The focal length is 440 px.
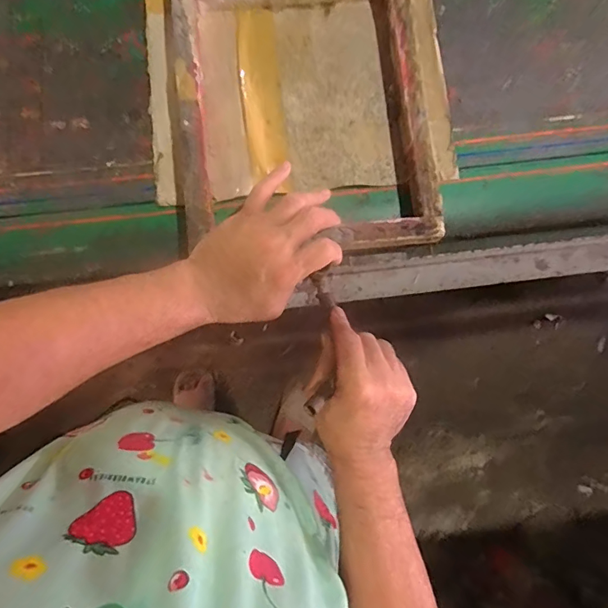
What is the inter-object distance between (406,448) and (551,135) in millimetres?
1136

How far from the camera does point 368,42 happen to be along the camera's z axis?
533mm

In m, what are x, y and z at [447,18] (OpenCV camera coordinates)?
(0.178, -0.355, 0.547)

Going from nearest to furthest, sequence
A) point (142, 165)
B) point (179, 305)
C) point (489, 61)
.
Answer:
point (179, 305), point (142, 165), point (489, 61)

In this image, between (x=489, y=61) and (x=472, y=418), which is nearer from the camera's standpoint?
(x=489, y=61)

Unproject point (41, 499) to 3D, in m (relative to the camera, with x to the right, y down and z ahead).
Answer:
(-0.186, 0.138, 0.309)

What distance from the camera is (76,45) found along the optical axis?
528mm

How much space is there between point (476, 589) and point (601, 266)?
1187 mm

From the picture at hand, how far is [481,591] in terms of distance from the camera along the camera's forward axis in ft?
4.259

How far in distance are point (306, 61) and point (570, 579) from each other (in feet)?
4.497

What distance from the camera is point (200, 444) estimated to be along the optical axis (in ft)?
1.277

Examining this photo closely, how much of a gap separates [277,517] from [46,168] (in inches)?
17.82

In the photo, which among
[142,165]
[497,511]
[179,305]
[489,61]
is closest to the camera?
[179,305]

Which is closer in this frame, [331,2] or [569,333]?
[331,2]

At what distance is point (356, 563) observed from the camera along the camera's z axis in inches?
15.50

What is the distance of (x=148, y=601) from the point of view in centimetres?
25.6

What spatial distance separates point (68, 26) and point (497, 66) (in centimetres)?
52.8

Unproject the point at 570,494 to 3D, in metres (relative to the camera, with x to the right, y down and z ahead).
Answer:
(0.842, 0.602, 1.428)

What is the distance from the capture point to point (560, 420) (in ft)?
4.774

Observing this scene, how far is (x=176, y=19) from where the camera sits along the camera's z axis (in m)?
0.478

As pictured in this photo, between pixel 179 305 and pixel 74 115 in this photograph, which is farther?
pixel 74 115

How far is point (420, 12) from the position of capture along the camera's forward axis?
53.3cm

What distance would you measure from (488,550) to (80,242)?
1444 millimetres
